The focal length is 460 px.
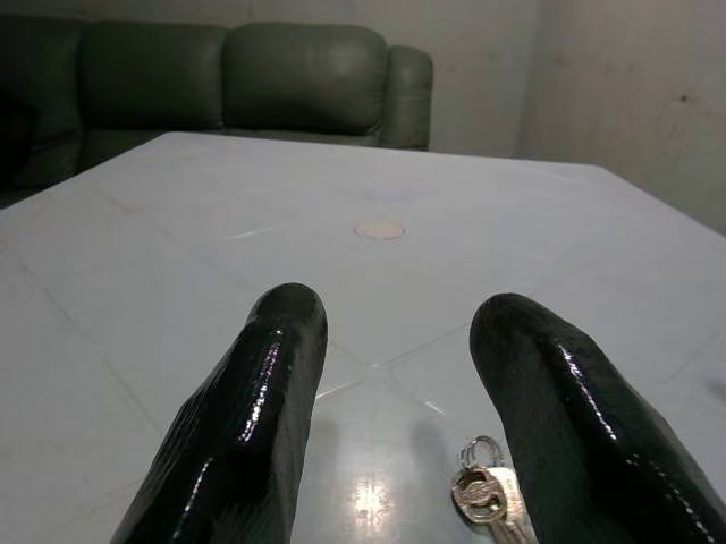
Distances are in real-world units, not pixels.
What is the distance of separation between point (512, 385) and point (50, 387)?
242mm

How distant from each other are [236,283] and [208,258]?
5.1cm

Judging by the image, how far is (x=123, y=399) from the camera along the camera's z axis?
0.227 meters

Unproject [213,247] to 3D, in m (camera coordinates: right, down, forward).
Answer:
(-0.134, -0.020, 0.390)

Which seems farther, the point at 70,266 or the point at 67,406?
the point at 70,266

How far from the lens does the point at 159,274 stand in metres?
0.344

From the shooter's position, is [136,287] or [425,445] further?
[136,287]

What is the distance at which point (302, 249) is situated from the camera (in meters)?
0.400

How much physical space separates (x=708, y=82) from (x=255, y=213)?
0.794m

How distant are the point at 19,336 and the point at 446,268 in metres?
0.296

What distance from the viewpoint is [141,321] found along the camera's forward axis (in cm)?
28.8

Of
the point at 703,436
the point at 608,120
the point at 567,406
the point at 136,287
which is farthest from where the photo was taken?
the point at 608,120

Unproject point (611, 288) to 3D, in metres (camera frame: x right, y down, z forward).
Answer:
(0.193, 0.014, 0.371)

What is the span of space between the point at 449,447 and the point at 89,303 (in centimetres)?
24.8

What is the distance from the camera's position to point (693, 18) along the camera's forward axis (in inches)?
31.74

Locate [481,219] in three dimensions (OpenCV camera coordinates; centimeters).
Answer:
(11.8, -5.6, 49.8)

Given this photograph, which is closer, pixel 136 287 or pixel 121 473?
pixel 121 473

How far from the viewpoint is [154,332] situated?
0.278 m

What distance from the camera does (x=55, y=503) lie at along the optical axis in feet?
0.580

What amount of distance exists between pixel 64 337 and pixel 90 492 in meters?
0.122

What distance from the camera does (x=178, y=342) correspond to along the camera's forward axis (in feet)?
0.890

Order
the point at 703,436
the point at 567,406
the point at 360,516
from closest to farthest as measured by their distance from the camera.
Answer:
the point at 567,406, the point at 360,516, the point at 703,436

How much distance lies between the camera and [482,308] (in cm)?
10.4
